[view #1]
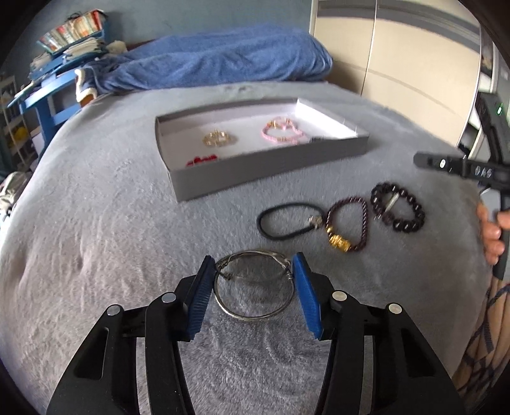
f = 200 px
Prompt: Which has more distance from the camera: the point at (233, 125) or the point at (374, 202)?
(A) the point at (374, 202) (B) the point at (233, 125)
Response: (B) the point at (233, 125)

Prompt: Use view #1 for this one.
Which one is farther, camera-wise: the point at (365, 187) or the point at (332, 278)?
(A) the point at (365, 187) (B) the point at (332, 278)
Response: (A) the point at (365, 187)

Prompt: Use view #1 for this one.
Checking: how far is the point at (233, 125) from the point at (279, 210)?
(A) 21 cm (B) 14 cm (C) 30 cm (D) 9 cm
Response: (A) 21 cm

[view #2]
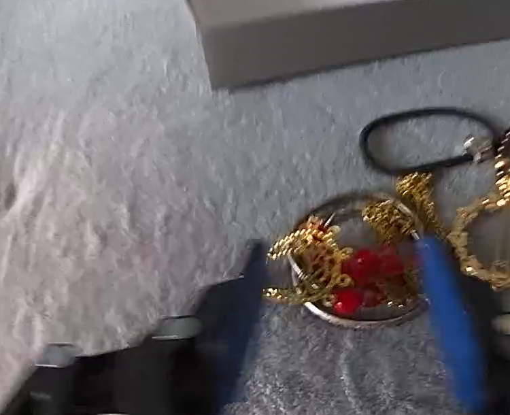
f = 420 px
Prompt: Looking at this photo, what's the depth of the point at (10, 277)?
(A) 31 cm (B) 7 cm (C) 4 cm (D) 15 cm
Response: (D) 15 cm

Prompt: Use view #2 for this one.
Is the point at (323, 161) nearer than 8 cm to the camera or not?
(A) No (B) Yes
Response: (A) No

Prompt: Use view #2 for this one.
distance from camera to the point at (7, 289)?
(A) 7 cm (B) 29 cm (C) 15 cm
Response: (C) 15 cm

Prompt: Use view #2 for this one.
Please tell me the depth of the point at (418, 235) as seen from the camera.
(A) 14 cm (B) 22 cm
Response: (A) 14 cm

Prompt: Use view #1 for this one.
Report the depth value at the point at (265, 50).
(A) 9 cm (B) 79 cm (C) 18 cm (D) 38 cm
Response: (B) 79 cm

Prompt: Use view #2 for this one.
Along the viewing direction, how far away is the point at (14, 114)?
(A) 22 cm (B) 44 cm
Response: (A) 22 cm

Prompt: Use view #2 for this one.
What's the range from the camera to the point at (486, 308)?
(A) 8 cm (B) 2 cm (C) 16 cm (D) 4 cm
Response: (A) 8 cm

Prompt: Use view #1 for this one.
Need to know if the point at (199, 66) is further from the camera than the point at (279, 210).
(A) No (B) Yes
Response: (B) Yes

